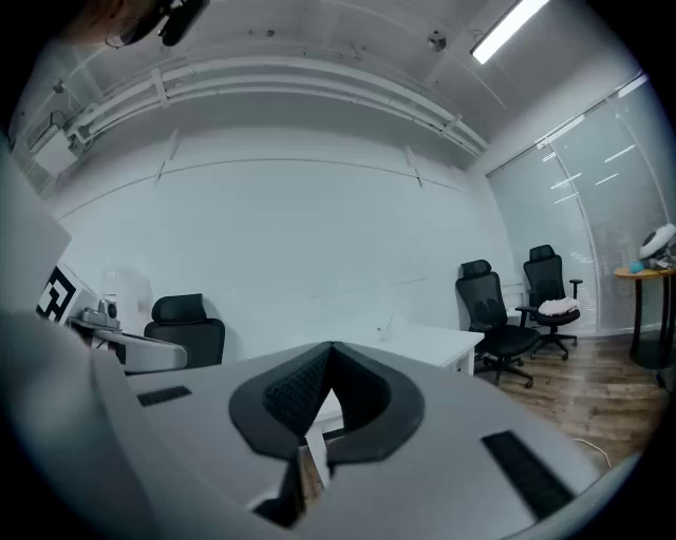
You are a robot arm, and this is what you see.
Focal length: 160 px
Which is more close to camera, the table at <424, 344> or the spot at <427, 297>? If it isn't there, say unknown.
the table at <424, 344>
